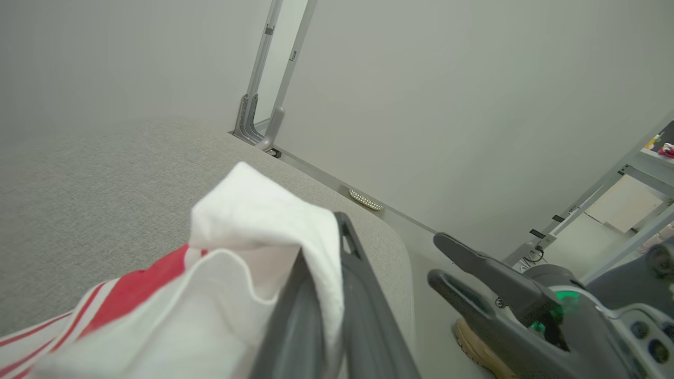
Operator: Looking at this photo, what's the depth of the spot at 468,82?
A. 0.651 m
B. 2.476 m
C. 1.270 m
Robot: A
Operator: Do you think the spot at 522,106 or the spot at 464,175 is closer to the camera?
A. the spot at 464,175
B. the spot at 522,106
Robot: B
Operator: Distance from the spot at 468,82 to the spot at 464,175?
A. 0.524 m
B. 0.249 m
Robot: B
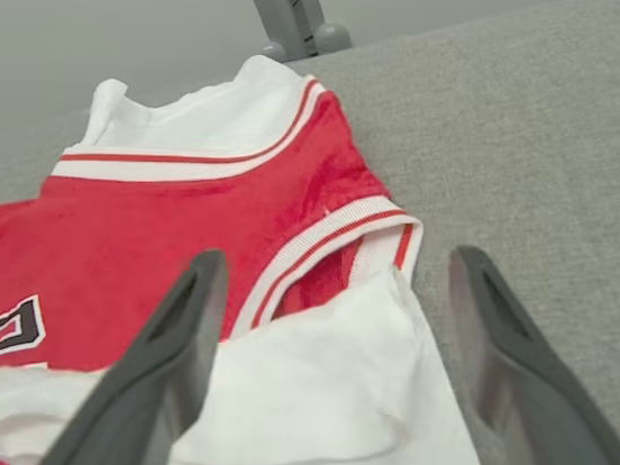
Operator: Looking at this photo, what's the depth of the spot at 504,120?
A. 0.243 m
B. 0.155 m
C. 0.099 m
Robot: A
Operator: Do you think the spot at 347,390 or the spot at 430,66 is closer to the camera?
A. the spot at 430,66
B. the spot at 347,390
Robot: B
Operator: Distance from the spot at 347,390 to the spot at 430,66?
A. 0.102 m
B. 0.201 m
Robot: B
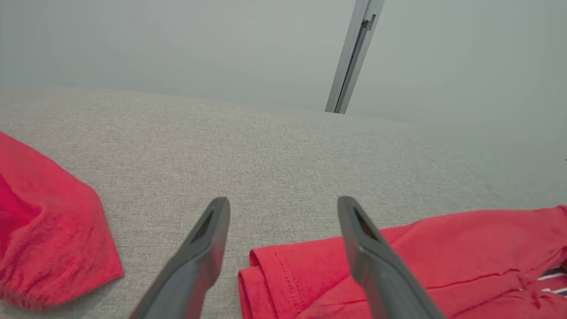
Operator: Looking at this photo, what's the depth of the spot at 256,2?
A. 0.631 m
B. 0.417 m
C. 0.954 m
D. 1.443 m
Robot: A
Operator: Do you think the spot at 173,242 or the spot at 158,178 is closer to the camera?
A. the spot at 173,242
B. the spot at 158,178
Robot: A
Operator: Distance from the spot at 468,283 to the spot at 158,178?
A. 0.259 m
B. 0.060 m
C. 0.125 m
Robot: A
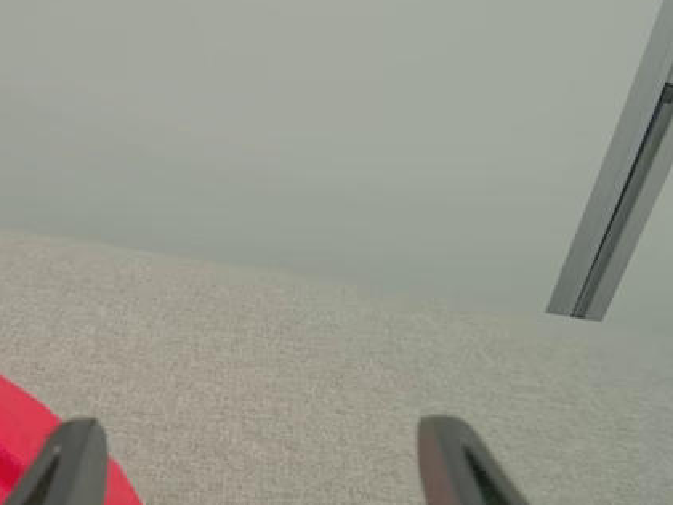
Operator: Looking at this photo, what's the depth of the spot at 548,250?
A. 1.563 m
B. 2.914 m
C. 0.450 m
D. 0.839 m
Robot: D
Operator: Do you think the spot at 274,220 or the spot at 77,308 is closer to the camera?
A. the spot at 77,308
B. the spot at 274,220
Robot: A
Operator: Distance from the spot at 284,5 to the spot at 274,220?
A. 0.303 m
B. 0.199 m
C. 0.085 m
D. 0.130 m
Robot: B
